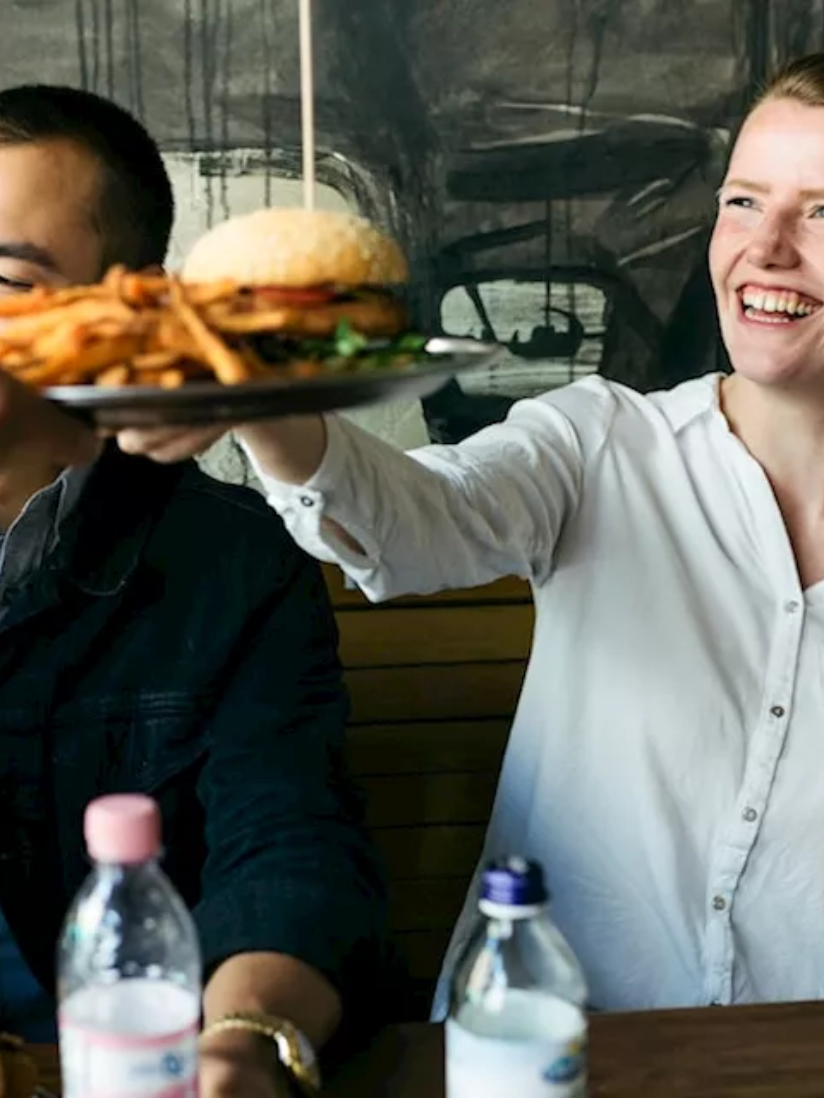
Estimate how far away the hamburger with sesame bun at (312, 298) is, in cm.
119.6
